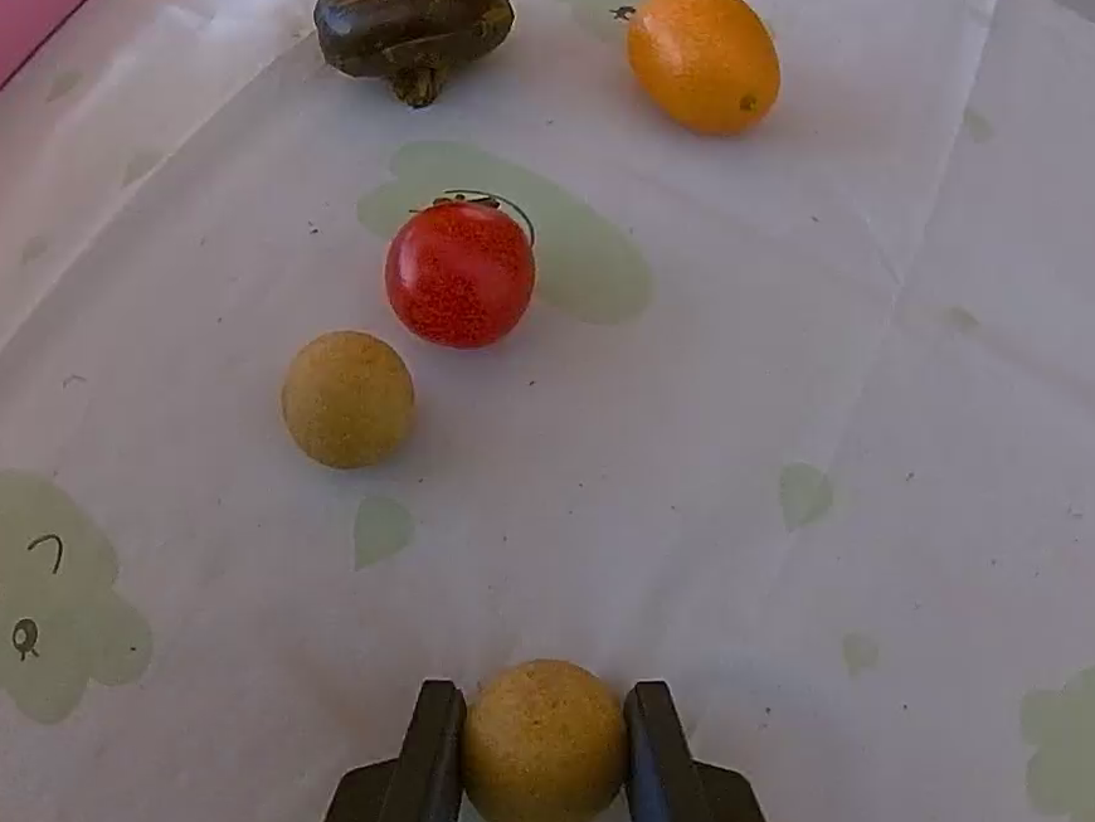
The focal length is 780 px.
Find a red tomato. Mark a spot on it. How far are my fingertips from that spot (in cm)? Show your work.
Where the fingertips would meet: at (550, 713), depth ≈ 12.9 cm
Red tomato: at (457, 264), depth ≈ 13.2 cm
Forward = object depth - fingertip depth = 13.2 - 12.9 = 0.3 cm
Right of the fingertips ≈ -1.6 cm
Down from the fingertips ≈ -7.8 cm
Straight-line distance = √(forward² + right² + down²) = √(0.3² + (-1.6)² + (-7.8)²) = 8.0 cm
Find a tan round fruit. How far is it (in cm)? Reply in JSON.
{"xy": [541, 742], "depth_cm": 10.4}
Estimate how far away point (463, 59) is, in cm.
16.1
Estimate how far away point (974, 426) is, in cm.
14.3
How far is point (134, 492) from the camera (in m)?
0.14
